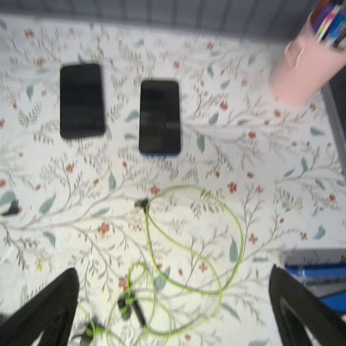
**Question:** How far forward along the gripper's pointing direction does the wired earphones at pixel (129, 306) sit relative to the gripper's fingertips? Roughly is fine.
**Answer:** 0.09 m

**Question:** Gripper-to-wired earphones at pixel (129, 306) alignment offset, please. Roughly is fine.
**Answer:** 0.06 m to the left, then 0.17 m down

